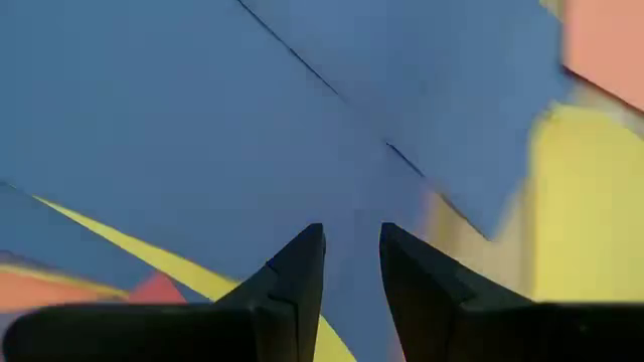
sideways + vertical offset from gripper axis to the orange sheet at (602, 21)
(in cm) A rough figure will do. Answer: 26 centimetres to the right / 10 centimetres up
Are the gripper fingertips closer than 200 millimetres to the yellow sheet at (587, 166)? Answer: no
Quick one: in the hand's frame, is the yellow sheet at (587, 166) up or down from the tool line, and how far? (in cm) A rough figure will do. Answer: 2 centimetres down
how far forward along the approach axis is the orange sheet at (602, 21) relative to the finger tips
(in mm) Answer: approximately 255 millimetres
